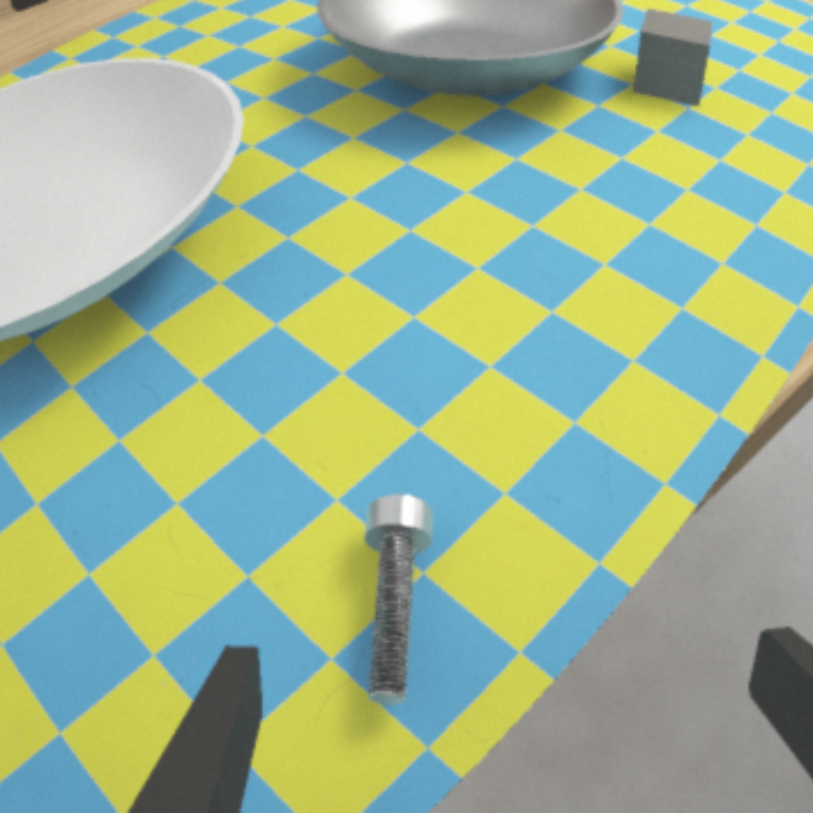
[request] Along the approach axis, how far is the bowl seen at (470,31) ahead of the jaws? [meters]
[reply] Estimated 0.266 meters.
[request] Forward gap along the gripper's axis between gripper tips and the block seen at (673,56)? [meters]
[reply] Approx. 0.202 meters.
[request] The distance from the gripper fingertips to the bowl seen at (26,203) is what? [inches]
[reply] 10.3 inches, roughly.
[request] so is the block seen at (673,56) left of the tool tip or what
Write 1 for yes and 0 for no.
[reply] 0
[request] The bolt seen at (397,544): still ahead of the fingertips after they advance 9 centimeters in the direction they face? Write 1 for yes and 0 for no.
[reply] 0
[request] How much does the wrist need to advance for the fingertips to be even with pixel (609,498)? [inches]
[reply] Pixel (609,498): 2.7 inches.
